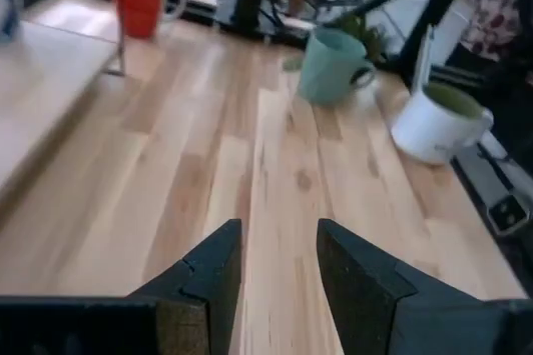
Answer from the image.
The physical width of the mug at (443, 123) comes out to 9.9 cm.
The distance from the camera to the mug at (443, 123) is 43.7 cm.
